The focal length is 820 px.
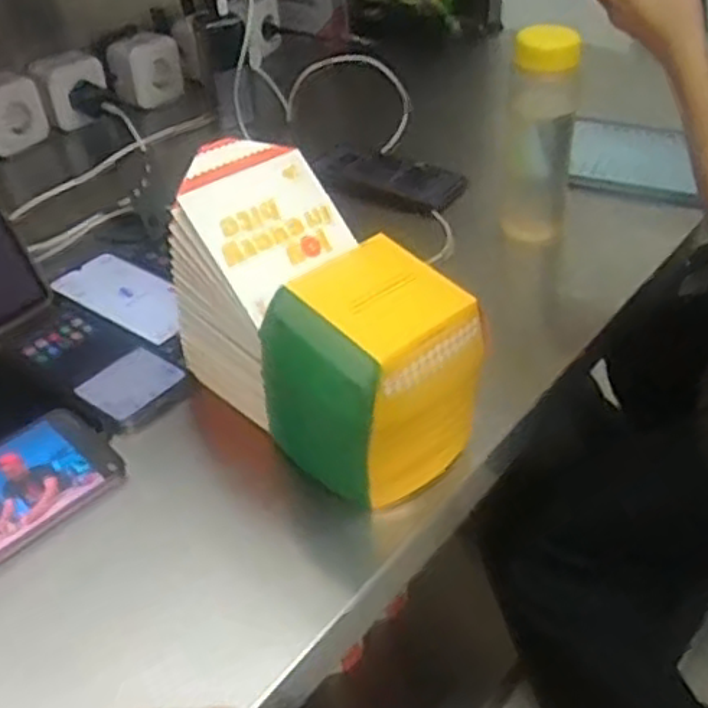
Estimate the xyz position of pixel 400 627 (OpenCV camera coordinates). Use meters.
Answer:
(0.063, 0.373, 1.108)

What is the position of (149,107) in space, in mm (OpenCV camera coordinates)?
(-265, -319, 1081)

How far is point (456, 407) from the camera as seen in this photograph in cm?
55.0

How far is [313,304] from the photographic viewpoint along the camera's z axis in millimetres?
504

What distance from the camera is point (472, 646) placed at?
1.103 m

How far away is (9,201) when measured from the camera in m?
1.023

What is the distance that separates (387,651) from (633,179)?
2.232 feet

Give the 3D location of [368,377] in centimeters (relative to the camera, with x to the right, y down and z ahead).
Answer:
(0.9, 1.4, 48.2)

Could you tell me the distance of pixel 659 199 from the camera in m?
0.837

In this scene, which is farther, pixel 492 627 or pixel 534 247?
pixel 492 627

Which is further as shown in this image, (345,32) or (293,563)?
(345,32)

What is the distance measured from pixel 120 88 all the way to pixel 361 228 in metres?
0.449

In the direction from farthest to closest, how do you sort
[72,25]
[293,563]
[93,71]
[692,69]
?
[72,25]
[93,71]
[692,69]
[293,563]

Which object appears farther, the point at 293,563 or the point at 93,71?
the point at 93,71

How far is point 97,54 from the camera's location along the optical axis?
1084 mm

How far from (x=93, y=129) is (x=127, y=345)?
1.568ft

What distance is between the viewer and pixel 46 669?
47.8cm

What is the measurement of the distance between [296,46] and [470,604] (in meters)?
0.834

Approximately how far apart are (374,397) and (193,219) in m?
0.176

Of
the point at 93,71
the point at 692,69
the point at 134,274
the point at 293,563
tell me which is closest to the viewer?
the point at 293,563

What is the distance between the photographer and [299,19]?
1.206m

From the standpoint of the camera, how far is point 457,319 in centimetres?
51.4

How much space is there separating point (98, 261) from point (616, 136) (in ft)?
1.901
